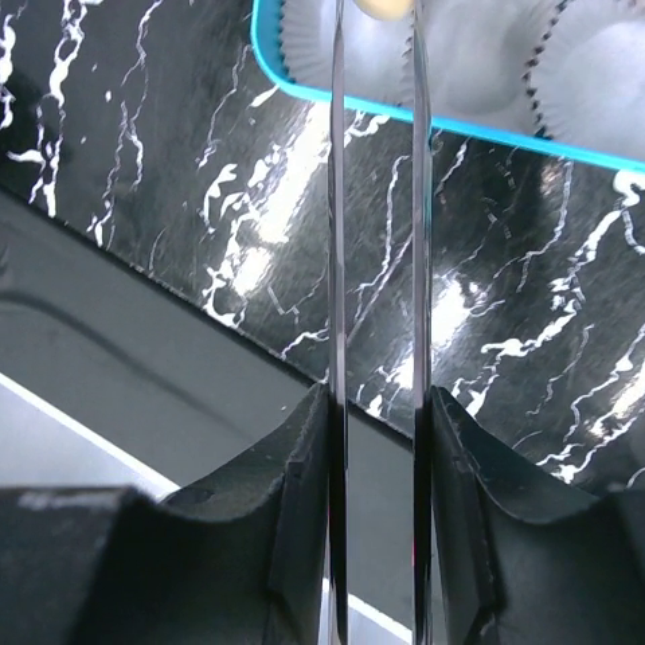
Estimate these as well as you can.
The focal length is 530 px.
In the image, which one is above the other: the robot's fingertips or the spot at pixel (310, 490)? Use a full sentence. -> The robot's fingertips appear above the spot at pixel (310, 490) in the image.
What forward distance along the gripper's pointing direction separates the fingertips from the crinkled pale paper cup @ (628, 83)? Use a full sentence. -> Looking down the gripper's axis, the fingertips are behind the crinkled pale paper cup @ (628, 83) by 13.1 cm.
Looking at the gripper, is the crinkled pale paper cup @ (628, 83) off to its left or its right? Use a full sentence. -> Relative to my fingers, the crinkled pale paper cup @ (628, 83) is on my right.
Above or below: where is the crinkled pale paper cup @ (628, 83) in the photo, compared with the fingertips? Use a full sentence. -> The crinkled pale paper cup @ (628, 83) appears above the fingertips in the photo.
